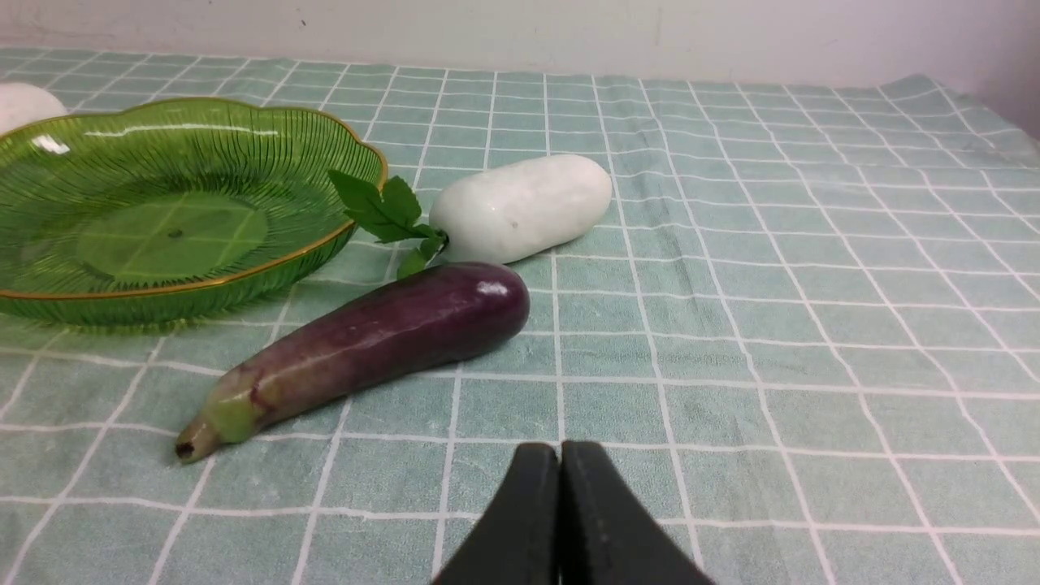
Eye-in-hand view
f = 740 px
longest side of the eggplant near 366,340 = 0.151 metres
the eggplant near 366,340 width, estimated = 0.037 metres
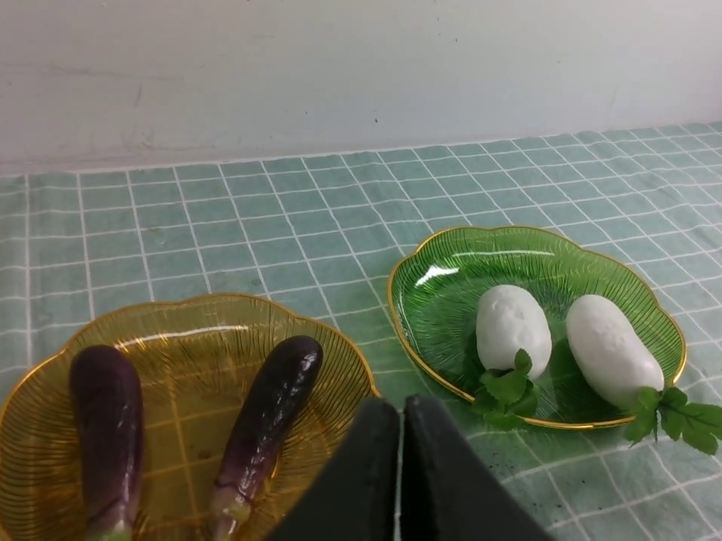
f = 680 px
the radish near 512,328 width, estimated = 0.053 metres
